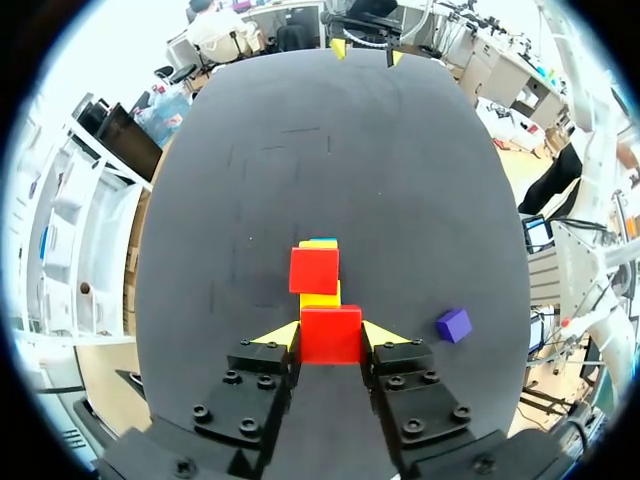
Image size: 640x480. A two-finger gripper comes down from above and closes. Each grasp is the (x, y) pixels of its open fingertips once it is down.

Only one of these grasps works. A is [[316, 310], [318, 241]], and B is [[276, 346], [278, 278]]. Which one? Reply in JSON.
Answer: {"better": "A", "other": "slips"}

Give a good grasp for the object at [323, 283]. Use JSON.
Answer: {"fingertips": [[284, 274], [352, 276]]}

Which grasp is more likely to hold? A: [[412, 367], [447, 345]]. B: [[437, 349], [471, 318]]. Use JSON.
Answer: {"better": "B", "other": "finger_hits_object"}

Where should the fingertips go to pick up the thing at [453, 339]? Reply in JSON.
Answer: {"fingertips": [[436, 301], [461, 346]]}

